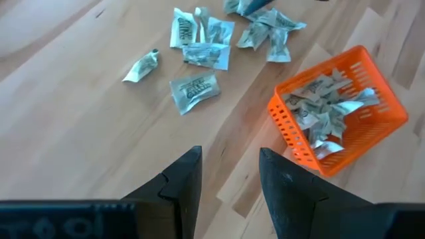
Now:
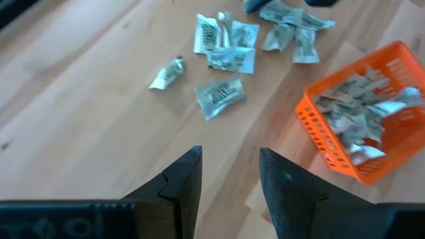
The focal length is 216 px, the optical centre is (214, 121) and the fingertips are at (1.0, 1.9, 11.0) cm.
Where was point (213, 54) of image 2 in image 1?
[189, 49]
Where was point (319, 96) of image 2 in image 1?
[289, 94]
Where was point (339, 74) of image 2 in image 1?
[308, 73]
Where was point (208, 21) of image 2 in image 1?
[185, 16]
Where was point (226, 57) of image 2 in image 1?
[201, 52]
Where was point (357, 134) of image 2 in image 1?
[322, 130]
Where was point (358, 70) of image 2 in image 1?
[325, 70]
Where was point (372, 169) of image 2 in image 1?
[334, 163]
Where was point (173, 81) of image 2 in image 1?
[147, 75]
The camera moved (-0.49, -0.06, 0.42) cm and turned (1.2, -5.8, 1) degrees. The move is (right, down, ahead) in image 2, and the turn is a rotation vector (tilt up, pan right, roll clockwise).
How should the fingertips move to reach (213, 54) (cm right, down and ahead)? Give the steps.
Same point in image 1: (189, 49)
Lens distortion: small
With the camera's turn undone = (189, 49) rotated by (-1.2, 5.8, -1) degrees = (210, 55)
Parallax in x = 210 - 213 = -3 px, too small to triangulate
Depth by eye ≈ 27.6 cm
Right of the camera = (x - centre x) × depth / focal length = (213 - 214) × 27.6 / 216 = -0.1 cm
Down from the camera = (y - centre y) × depth / focal length = (54 - 121) × 27.6 / 216 = -8.6 cm
From the fingertips = (right, down, depth) - fingertips = (-0.1, -8.6, 27.6) - (1.0, 1.9, 11.0) = (-1.1, -10.5, 16.6) cm
Would closing now pinch that exact spot? no
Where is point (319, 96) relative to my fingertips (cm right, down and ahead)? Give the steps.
Same point in image 1: (289, 94)
Lens distortion: small
With the camera's turn undone = (289, 94) rotated by (-1.2, 5.8, -1) degrees = (314, 96)
Parallax in x = 314 - 319 = -5 px, too small to triangulate
Depth by eye ≈ 26.7 cm
Right of the camera ≈ 13.2 cm
Down from the camera ≈ -3.1 cm
From the fingertips = (right, down, depth) - fingertips = (13.2, -3.1, 26.7) - (1.0, 1.9, 11.0) = (12.2, -5.0, 15.7) cm
Would closing now pinch that exact spot? no
